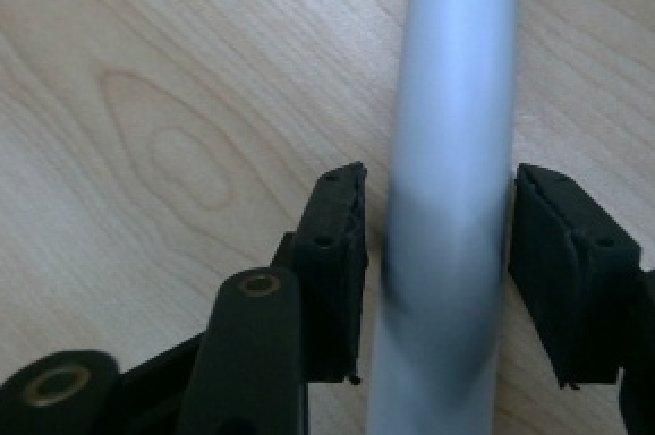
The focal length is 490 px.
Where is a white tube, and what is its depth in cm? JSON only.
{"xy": [436, 327], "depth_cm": 8.5}
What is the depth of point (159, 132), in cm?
11.8
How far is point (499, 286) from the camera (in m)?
0.089
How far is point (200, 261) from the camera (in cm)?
11.6
